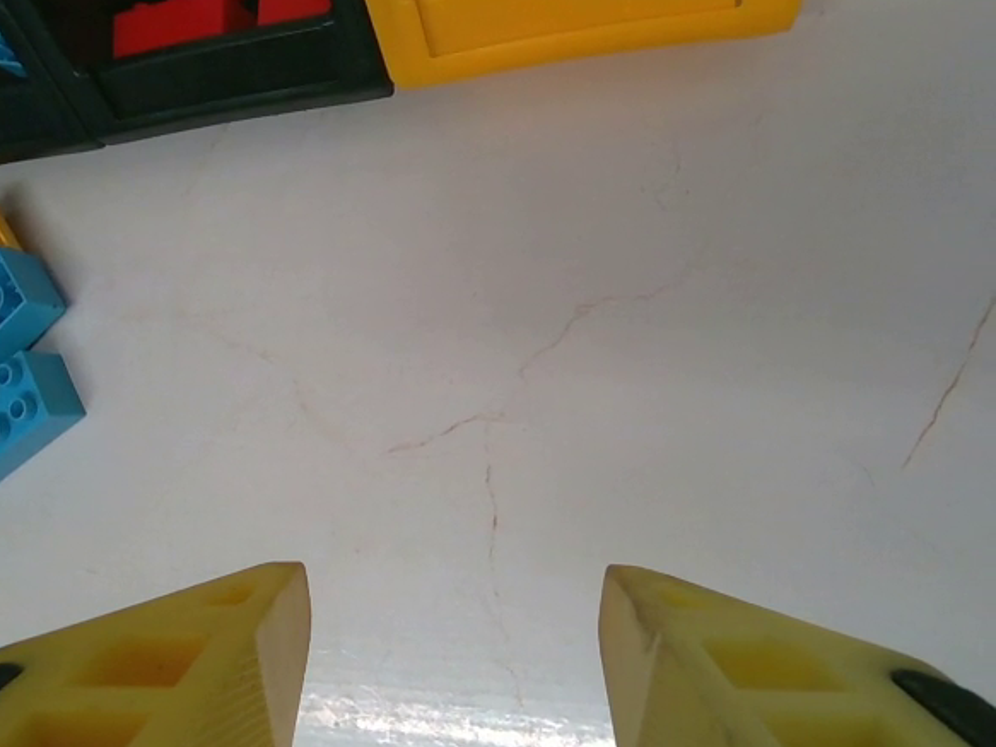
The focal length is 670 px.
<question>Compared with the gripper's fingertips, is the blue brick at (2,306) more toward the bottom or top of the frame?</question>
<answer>top</answer>
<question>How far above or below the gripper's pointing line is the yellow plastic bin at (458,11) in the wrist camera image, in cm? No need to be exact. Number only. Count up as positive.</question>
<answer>+7</answer>
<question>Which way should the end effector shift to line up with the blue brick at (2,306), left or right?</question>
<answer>left</answer>
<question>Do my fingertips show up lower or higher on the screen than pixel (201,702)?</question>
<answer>higher</answer>
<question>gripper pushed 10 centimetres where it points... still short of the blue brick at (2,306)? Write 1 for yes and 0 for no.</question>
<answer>1</answer>
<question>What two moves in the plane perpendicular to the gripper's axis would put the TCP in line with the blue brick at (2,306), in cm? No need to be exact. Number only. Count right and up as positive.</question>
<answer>-18, -3</answer>
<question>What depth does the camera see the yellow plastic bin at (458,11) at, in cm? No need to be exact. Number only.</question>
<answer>20</answer>
